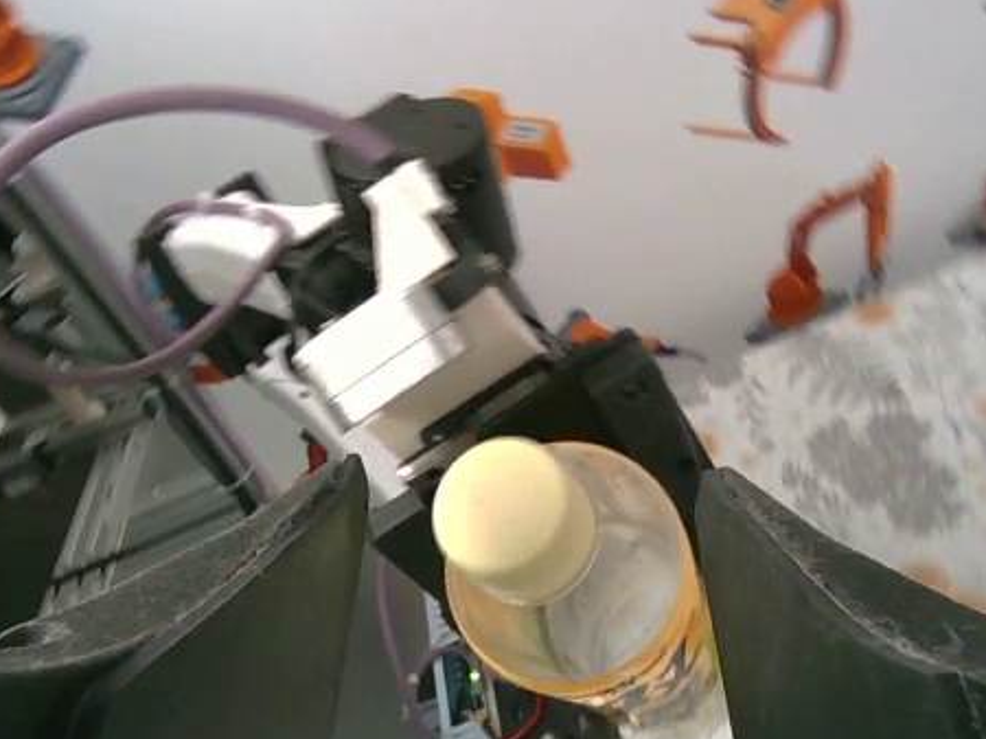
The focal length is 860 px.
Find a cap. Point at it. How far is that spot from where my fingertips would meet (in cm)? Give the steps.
Where the fingertips would meet: at (531, 482), depth: about 14.9 cm
Cap: at (516, 518), depth: about 16.8 cm
Forward = object depth - fingertip depth = 16.8 - 14.9 = 1.9 cm
Right of the fingertips: about -0.3 cm
Down from the fingertips: about 1.0 cm
Distance = sqrt(forward^2 + right^2 + down^2) = sqrt(1.9^2 + (-0.3)^2 + 1.0^2) = 2.2 cm
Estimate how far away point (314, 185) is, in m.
0.783
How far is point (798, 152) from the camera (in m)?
0.858
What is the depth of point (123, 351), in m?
0.795
